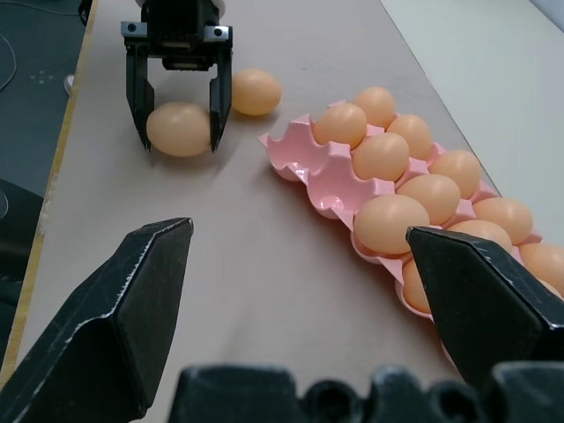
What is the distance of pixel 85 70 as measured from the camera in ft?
1.03

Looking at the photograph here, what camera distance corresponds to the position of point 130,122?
288 millimetres

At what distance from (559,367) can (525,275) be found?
20mm

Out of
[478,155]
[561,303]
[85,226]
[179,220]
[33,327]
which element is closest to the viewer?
[561,303]

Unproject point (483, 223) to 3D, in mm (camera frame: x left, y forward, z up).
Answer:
(-146, 243, -9)

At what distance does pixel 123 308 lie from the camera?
0.06m

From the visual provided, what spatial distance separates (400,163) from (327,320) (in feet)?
0.43

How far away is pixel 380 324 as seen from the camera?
23.1 cm

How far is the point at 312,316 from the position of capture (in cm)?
22.4

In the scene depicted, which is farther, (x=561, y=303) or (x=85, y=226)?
(x=85, y=226)

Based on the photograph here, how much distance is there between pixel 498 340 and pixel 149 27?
25.8 centimetres

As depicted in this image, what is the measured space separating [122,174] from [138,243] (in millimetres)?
208

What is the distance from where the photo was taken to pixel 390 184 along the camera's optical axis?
0.856 ft

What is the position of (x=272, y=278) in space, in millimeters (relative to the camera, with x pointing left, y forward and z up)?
(3, 234, -45)

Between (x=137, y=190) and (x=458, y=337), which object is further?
(x=137, y=190)

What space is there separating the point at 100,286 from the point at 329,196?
22.3cm

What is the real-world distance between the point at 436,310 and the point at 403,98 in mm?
363

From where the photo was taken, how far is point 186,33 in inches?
9.18

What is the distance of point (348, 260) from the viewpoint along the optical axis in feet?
0.84

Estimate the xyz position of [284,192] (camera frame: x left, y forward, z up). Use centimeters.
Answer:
(-0.6, 28.0, 1.5)

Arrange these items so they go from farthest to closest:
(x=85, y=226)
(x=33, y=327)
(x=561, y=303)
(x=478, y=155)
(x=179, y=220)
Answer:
(x=478, y=155), (x=85, y=226), (x=33, y=327), (x=179, y=220), (x=561, y=303)

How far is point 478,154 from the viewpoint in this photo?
36.7 centimetres

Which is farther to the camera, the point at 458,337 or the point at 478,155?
the point at 478,155
